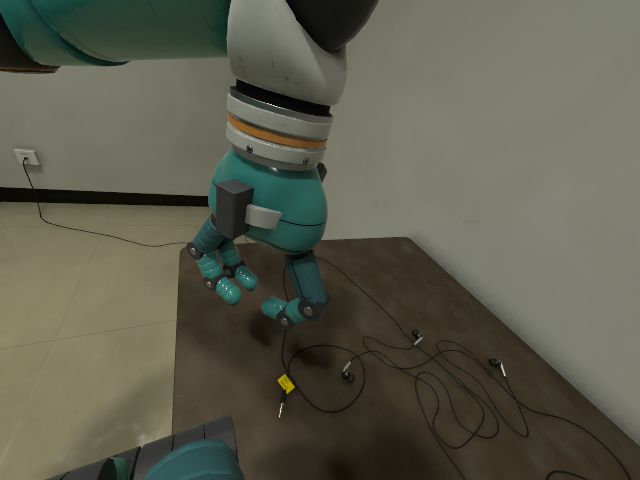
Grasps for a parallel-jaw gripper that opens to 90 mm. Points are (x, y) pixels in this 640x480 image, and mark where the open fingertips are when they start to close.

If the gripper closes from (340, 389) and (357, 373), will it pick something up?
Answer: Yes

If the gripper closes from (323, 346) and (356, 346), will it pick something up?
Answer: No

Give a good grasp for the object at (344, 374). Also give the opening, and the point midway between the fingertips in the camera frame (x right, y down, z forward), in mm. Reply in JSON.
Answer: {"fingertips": [[334, 368], [361, 380]], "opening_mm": 40, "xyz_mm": [38, 186, 327]}

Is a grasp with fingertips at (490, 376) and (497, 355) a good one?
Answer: Yes

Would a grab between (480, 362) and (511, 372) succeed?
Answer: Yes

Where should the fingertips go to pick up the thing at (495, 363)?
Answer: [[479, 361], [512, 373]]

